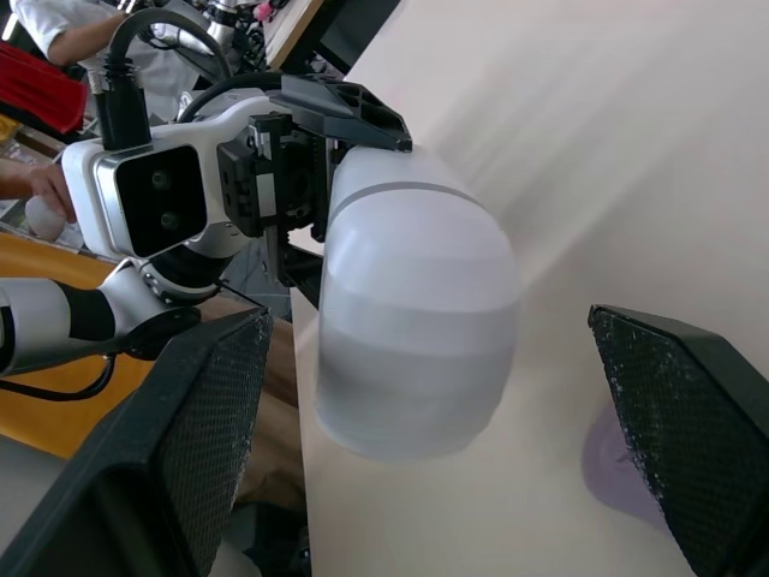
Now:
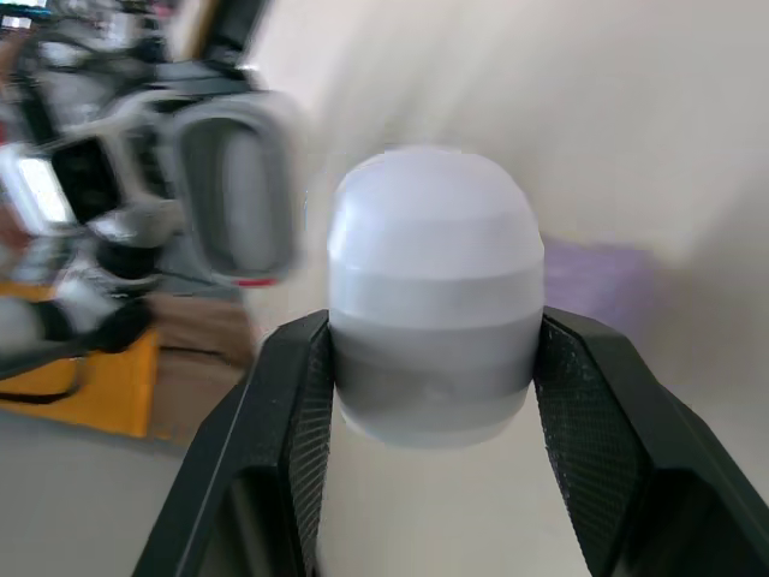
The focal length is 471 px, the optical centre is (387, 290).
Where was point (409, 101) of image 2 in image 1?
[555, 166]
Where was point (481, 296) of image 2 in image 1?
moved
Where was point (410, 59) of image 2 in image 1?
[565, 118]
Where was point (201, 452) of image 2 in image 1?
on the gripper
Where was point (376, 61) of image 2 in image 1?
[516, 109]
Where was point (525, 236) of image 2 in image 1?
moved
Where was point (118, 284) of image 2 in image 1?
[170, 289]
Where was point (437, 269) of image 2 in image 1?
moved
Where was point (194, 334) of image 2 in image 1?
hidden
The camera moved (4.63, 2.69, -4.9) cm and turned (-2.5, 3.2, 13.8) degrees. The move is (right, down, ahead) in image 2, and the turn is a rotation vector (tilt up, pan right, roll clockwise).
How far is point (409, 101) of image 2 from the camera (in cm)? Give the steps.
In image 1: (555, 166)
Lens distortion: small
Corrected for the turn = (555, 166) rotated by (2.5, -3.2, -13.8) degrees = (492, 113)
Disparity in x = 492 - 409 = 83 px
Pixels from centre = 492 - 387 = 105 px
Depth = (focal length · move right - pixels from centre · move ahead) / disparity = (471 · 4.63 - 105 · (-4.9)) / 83 = (2180.73 - (-514.5)) / 83 = 2695.23 / 83 = 32.5 cm
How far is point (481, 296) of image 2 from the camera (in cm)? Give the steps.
In image 1: it moved, so can't triangulate
Depth by eye ≈ 7.9 cm
